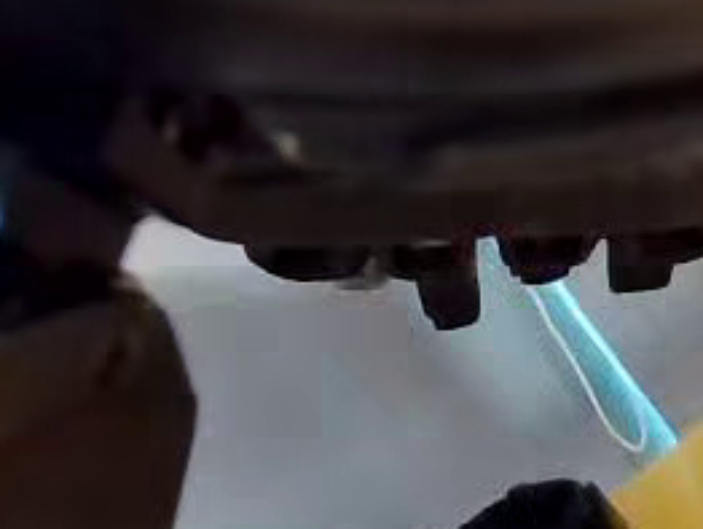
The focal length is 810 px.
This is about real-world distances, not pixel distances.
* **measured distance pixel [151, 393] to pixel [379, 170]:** 26 mm
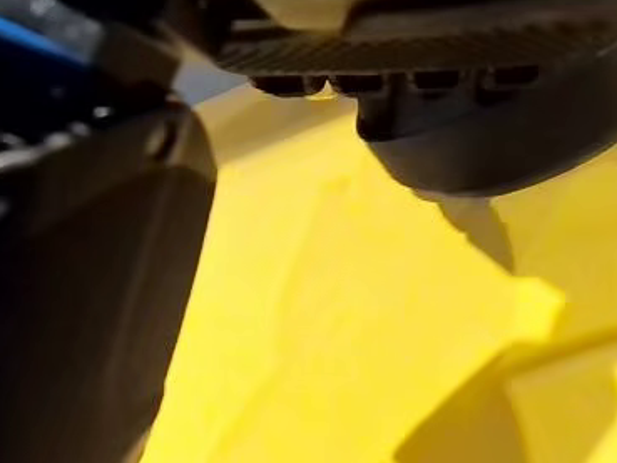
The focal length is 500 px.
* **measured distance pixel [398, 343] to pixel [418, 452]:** 34 mm
